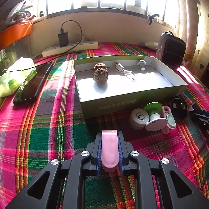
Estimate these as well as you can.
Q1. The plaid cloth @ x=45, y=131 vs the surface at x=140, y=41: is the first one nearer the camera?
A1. Yes.

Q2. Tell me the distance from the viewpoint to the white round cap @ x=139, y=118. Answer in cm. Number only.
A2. 12.8

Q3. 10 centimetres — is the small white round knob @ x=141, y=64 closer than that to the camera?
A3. No.

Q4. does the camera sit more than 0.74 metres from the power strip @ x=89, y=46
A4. No.

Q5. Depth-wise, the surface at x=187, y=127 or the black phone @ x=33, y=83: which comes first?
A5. surface at x=187, y=127

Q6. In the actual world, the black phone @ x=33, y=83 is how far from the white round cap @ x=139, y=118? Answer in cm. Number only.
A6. 24.1

